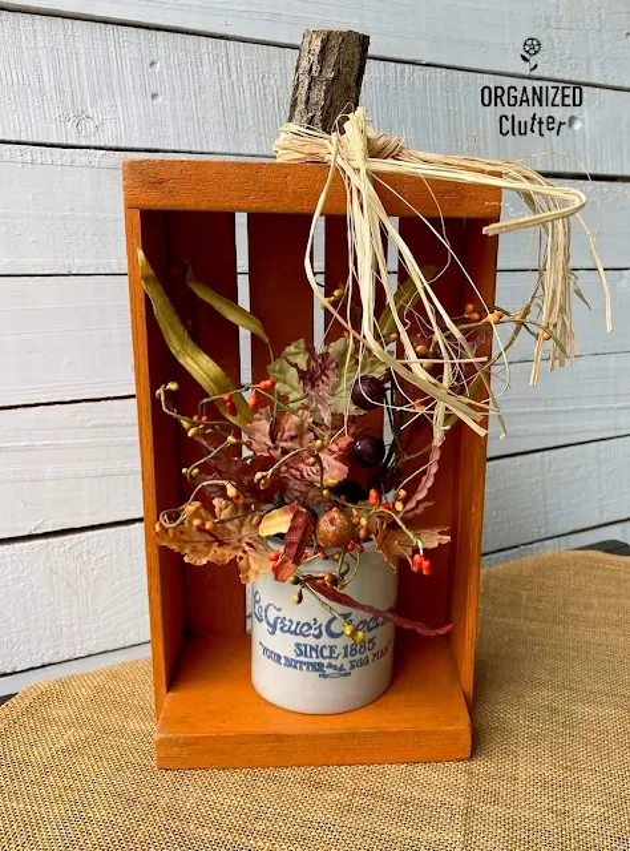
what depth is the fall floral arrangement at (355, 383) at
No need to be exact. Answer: The fall floral arrangement at (355, 383) lies at roughly 0.75 m from the camera.
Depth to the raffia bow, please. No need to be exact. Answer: From where the picture was taken, the raffia bow is about 0.71 m away.
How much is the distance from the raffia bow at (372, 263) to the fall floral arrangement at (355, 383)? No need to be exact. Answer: The straight-line distance between the raffia bow at (372, 263) and the fall floral arrangement at (355, 383) is 0.09 m.
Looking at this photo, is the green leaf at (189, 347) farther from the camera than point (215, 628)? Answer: No
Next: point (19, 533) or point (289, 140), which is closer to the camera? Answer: Between point (19, 533) and point (289, 140), the one more in the foreground is point (289, 140).
